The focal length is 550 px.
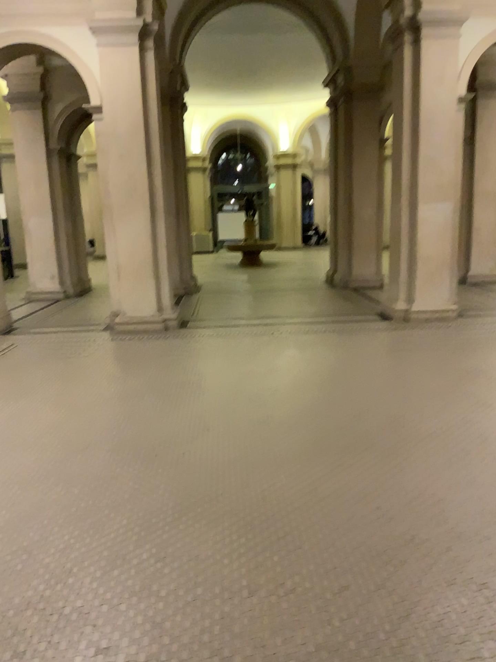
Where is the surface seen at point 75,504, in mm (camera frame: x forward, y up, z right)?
(3152, -1037, -989)

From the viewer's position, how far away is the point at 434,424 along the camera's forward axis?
166 inches

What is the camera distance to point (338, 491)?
3219 mm

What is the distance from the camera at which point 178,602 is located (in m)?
2.31

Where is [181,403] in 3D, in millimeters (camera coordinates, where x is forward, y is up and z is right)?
(4777, -694, -576)

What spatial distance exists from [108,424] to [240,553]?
2063 millimetres

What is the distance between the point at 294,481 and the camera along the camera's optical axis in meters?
3.36

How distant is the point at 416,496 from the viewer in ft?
10.3

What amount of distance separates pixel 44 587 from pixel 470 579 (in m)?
1.88

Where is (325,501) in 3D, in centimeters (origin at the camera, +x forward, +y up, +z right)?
(310, -101, 44)

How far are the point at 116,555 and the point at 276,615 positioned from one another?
861 mm

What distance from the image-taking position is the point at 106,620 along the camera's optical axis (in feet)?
7.28

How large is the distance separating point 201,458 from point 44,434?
4.39ft

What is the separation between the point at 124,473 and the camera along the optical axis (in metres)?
3.53

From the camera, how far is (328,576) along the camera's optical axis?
2445 millimetres

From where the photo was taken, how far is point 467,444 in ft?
12.5
